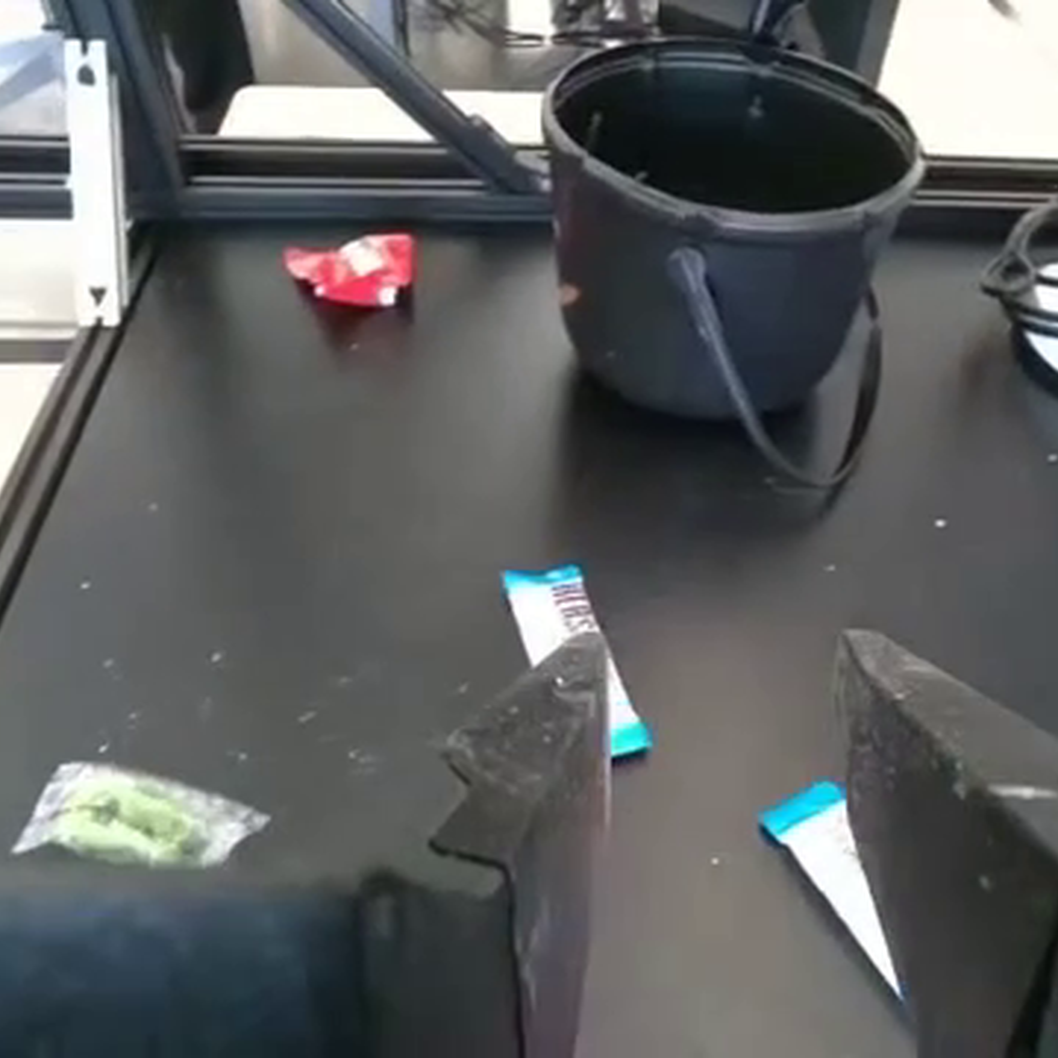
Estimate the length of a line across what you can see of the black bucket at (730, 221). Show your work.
Physical size ≈ 15.4 cm
Opposite edges: (547, 149), (867, 289)
Apparent size = √((867 - 547)² + (289 - 149)²) = 349 px
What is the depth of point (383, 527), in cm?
43.0
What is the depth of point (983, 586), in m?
0.432
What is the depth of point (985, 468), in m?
0.485
